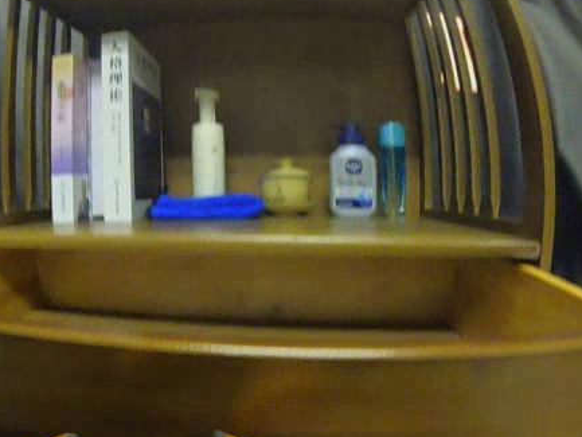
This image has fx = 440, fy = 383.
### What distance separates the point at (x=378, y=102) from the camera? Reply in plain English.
It's 67.3 cm away.

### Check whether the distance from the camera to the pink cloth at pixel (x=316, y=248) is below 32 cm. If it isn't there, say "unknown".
unknown

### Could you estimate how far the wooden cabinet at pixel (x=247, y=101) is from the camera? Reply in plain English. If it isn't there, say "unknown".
The wooden cabinet at pixel (x=247, y=101) sits about 67.7 cm away.

